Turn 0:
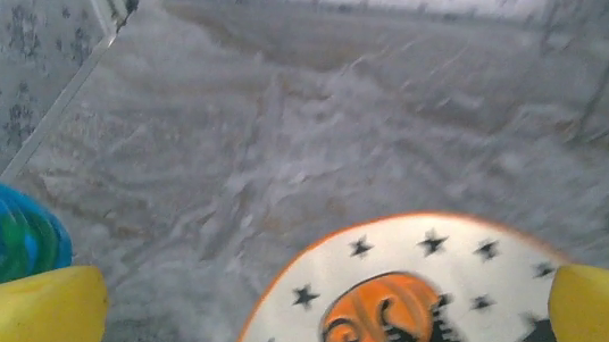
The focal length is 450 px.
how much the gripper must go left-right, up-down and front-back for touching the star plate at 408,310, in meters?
0.047 m right, 0.135 m down, 0.115 m forward
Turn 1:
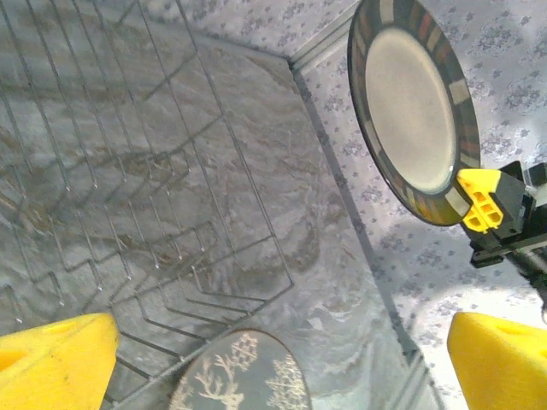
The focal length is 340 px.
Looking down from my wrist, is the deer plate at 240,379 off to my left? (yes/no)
Yes
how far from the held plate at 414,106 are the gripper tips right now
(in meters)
0.307 m
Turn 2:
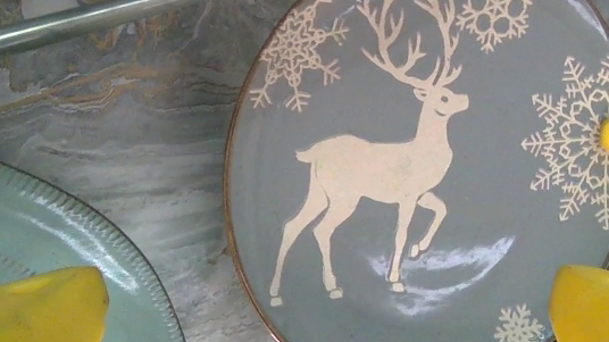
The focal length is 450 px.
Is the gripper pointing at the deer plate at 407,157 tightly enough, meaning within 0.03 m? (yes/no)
No
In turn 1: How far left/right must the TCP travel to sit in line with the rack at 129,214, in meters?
0.170 m left
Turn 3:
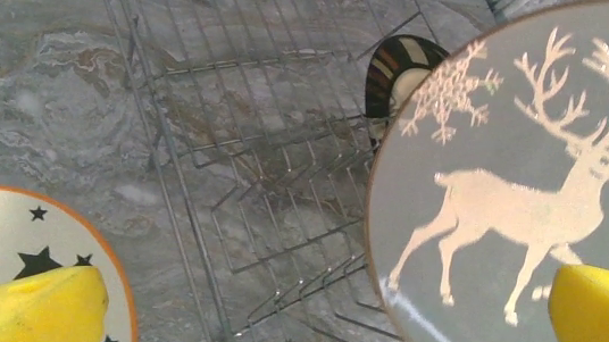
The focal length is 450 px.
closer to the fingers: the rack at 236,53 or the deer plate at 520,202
The deer plate
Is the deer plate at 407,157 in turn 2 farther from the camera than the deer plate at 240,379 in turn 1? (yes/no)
No
